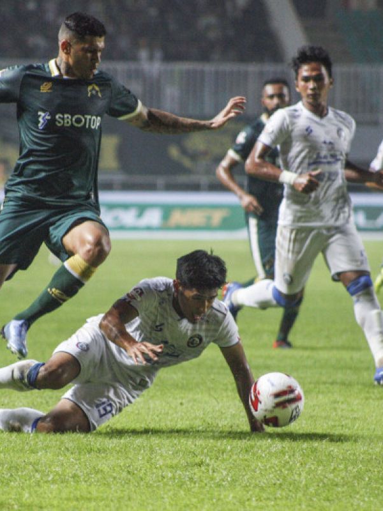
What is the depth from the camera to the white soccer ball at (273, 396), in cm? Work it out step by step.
Edges: (276, 371), (276, 427)
Physical span parallel to the image plane: about 30.5 cm
Span in pixels = 427 - 371 = 56 px
Focal length: about 2030 px
Distance = focal length * physical span / span in pixels = 2030 * 30.5 / 56 = 1105.6 cm
